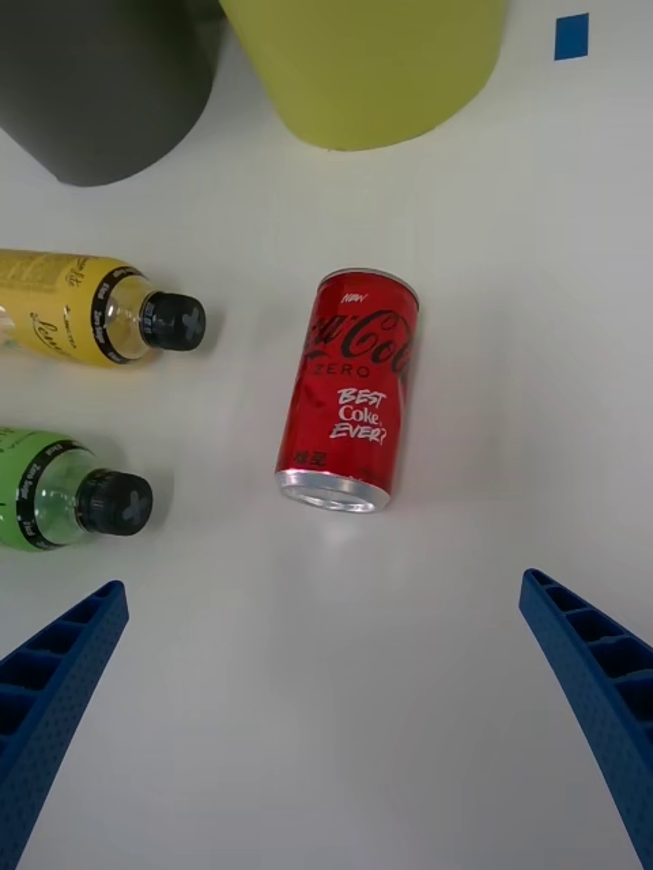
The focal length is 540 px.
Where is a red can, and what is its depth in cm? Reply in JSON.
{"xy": [343, 427], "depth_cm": 22.1}
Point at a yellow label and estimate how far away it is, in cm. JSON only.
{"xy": [61, 306], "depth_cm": 28.2}
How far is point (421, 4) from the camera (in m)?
0.267
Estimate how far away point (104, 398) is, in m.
0.331
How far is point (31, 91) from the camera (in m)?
0.332
